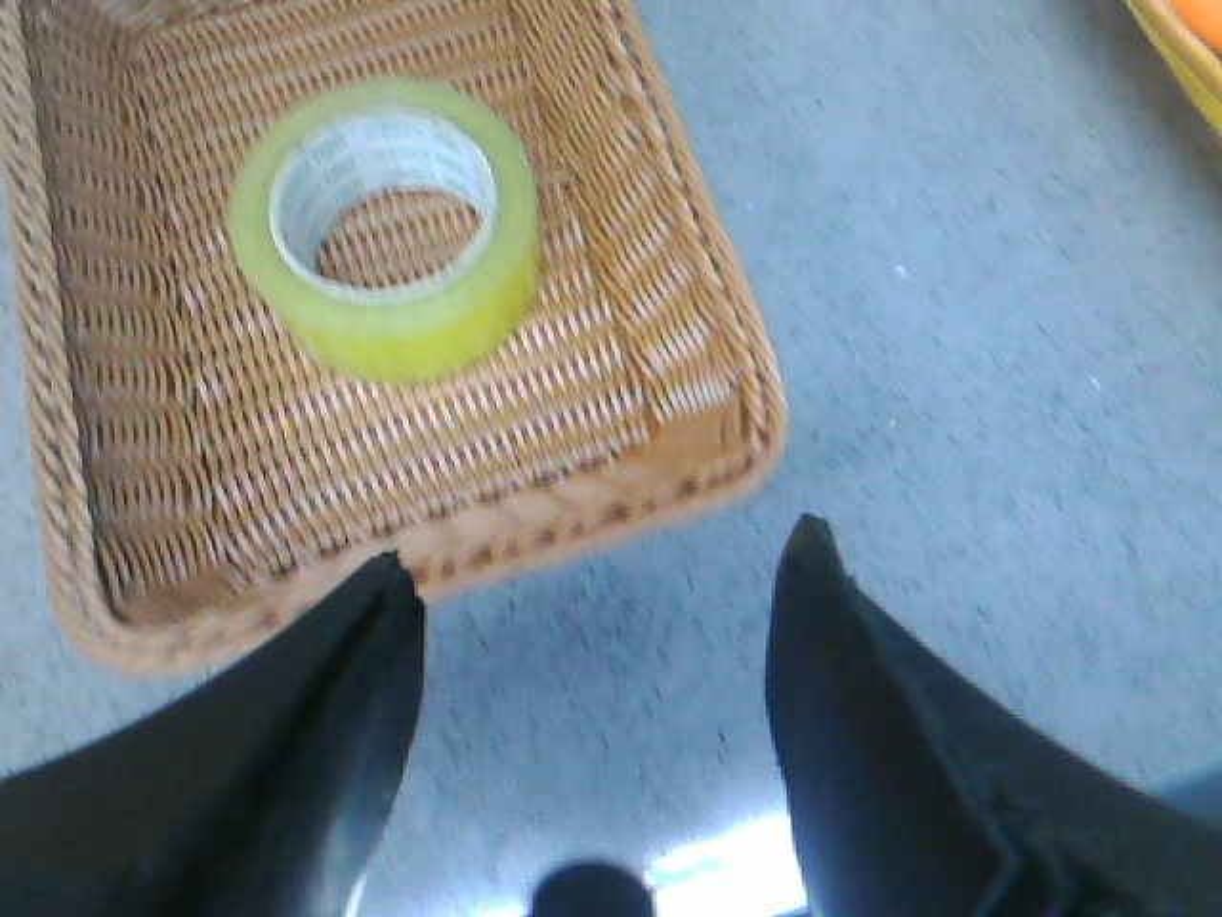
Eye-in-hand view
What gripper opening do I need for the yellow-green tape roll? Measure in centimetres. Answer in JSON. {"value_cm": 11.0}
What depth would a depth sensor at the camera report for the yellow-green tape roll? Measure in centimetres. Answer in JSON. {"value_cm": 36.5}
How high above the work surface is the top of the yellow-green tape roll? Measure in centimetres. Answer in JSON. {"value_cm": 6.4}
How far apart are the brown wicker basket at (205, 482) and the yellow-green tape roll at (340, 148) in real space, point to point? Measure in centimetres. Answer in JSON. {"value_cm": 13.8}
